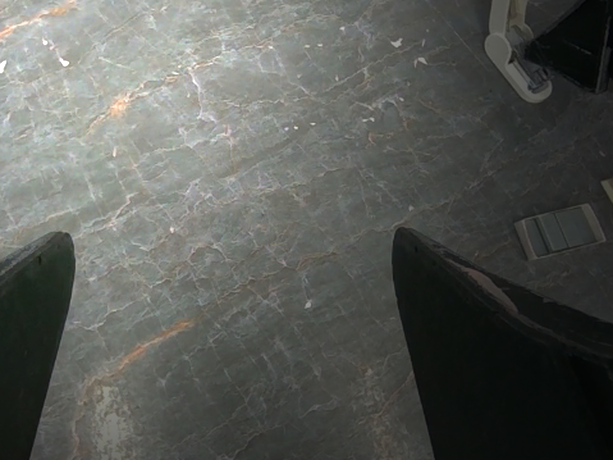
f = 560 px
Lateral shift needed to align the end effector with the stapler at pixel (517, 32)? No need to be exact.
right: 228 mm
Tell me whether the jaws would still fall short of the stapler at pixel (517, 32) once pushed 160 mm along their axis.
yes
